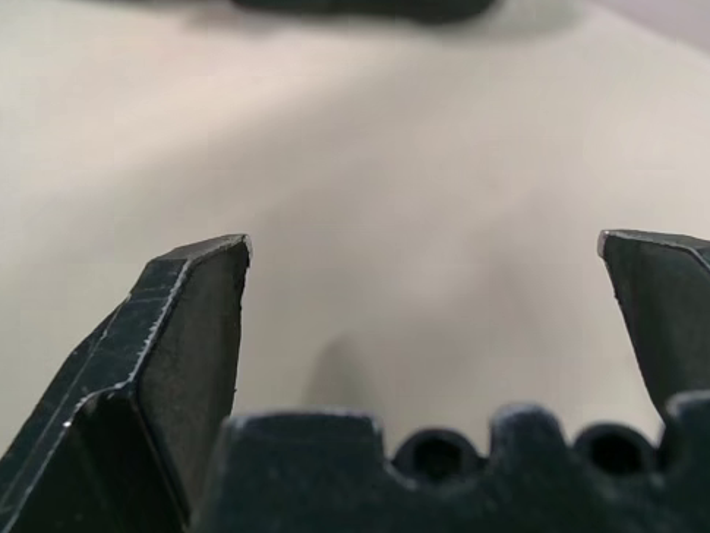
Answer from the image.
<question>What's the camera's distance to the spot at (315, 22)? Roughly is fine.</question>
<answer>~21 cm</answer>
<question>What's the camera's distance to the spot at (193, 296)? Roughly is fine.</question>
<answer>~7 cm</answer>
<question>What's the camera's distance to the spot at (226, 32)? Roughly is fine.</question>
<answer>~20 cm</answer>
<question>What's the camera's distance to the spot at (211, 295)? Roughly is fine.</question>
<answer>~8 cm</answer>
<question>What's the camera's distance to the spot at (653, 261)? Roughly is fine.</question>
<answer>~8 cm</answer>
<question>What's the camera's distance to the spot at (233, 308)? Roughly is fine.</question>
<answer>~9 cm</answer>
